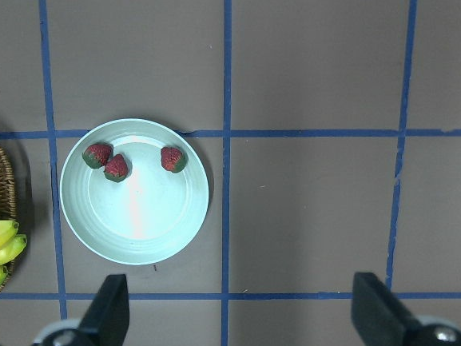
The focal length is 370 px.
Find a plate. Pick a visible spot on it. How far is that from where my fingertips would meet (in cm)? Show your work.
Where the fingertips would meet: at (239, 280), depth ≈ 15.9 cm
Plate: at (138, 231), depth ≈ 52.8 cm
Forward = object depth - fingertip depth = 52.8 - 15.9 = 36.9 cm
Right of the fingertips ≈ -11.6 cm
Down from the fingertips ≈ 2.0 cm
Distance = √(forward² + right² + down²) = √(36.9² + (-11.6)² + 2.0²) = 38.7 cm
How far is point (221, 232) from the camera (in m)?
0.53
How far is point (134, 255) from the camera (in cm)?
52.4
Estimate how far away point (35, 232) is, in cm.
53.2
